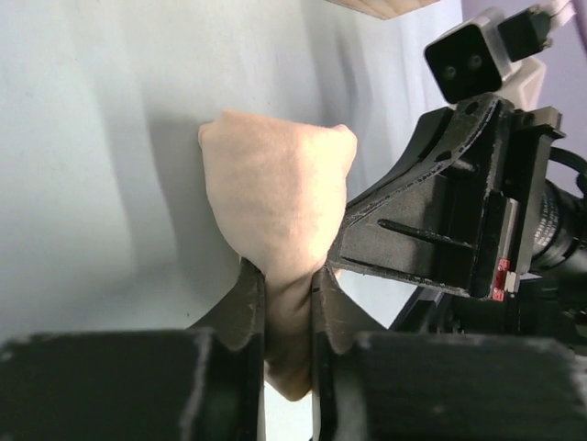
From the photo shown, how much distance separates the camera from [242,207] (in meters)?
0.123

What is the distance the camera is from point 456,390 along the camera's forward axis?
0.031 m

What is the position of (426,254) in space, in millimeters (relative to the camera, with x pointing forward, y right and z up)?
(177, 64, -16)

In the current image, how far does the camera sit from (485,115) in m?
0.176

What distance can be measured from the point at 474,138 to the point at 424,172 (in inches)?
1.21

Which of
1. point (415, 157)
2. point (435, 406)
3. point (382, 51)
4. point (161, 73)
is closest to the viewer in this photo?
point (435, 406)

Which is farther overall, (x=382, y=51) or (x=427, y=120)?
(x=382, y=51)

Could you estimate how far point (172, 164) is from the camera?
0.471 feet

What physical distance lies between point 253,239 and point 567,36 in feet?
2.271

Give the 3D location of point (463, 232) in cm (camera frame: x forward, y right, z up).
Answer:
(17.7, 8.3, -0.5)

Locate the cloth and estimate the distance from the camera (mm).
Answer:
(276,203), 120 mm

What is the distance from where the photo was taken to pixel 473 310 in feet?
1.448

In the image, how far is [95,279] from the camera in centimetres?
11.9

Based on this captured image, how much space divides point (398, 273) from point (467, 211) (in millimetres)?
48

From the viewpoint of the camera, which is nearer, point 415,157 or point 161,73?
point 161,73

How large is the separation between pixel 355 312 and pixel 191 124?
0.107 m

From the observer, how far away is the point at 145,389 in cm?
3.1

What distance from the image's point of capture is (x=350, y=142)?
0.448 ft
